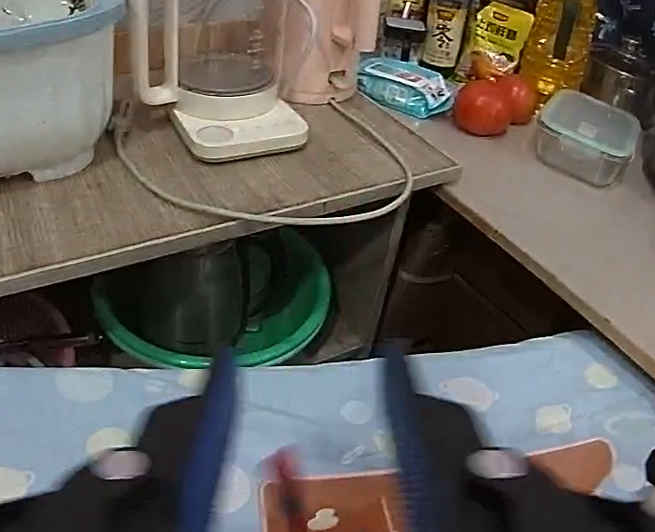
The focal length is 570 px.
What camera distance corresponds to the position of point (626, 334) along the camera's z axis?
517 mm

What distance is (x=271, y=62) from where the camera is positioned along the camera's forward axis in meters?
0.630

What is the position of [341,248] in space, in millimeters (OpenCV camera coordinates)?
(21, -26, 856)

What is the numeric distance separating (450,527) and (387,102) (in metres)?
0.812

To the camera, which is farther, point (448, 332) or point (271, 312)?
point (448, 332)

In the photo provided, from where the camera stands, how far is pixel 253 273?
80.2 centimetres

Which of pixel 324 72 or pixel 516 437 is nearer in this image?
pixel 516 437

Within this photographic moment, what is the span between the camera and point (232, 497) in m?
0.383

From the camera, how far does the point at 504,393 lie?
0.497 meters

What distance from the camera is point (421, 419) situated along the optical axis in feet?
0.325

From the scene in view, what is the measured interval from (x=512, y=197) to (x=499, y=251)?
12.6 centimetres

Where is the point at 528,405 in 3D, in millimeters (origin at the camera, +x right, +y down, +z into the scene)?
(181, 129, 487)

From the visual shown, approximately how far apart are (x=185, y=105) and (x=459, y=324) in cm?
55.4

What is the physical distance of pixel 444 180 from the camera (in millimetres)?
679

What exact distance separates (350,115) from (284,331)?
1.048 feet

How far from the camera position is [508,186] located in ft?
2.324

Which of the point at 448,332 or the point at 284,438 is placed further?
the point at 448,332

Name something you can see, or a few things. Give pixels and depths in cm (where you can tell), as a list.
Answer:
- red chopstick [291, 501]: 25.8 cm
- pink kettle [331, 21]: 67.6 cm
- blue patterned cloth [84, 441]: 39.5 cm
- glass kettle [228, 49]
